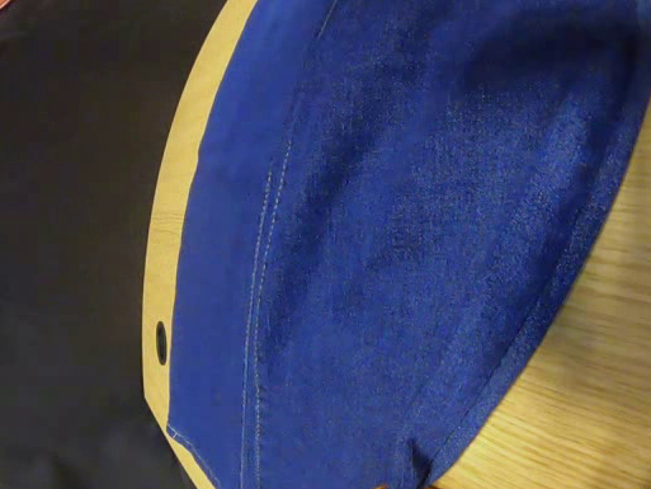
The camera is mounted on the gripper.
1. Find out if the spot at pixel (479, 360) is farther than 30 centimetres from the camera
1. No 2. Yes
1
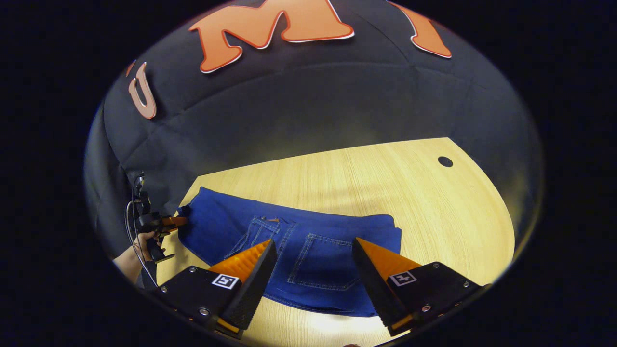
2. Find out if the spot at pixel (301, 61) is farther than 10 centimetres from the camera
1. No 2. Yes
2
